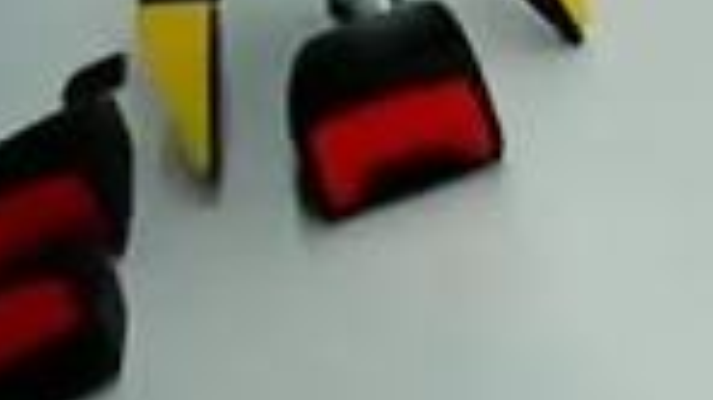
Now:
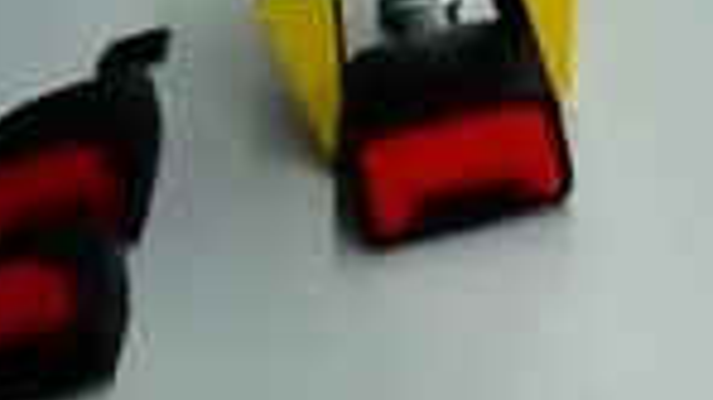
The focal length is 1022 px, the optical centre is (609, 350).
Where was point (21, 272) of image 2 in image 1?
[24, 293]
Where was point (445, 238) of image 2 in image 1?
[394, 206]
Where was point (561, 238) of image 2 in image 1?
[513, 194]
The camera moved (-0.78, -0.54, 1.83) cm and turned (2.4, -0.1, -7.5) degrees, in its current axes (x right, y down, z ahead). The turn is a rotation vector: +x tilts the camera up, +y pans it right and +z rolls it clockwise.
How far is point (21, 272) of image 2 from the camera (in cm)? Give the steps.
Same point in image 1: (24, 293)
Lens distortion: too large to triangulate
Estimated depth ≈ 18.9 cm
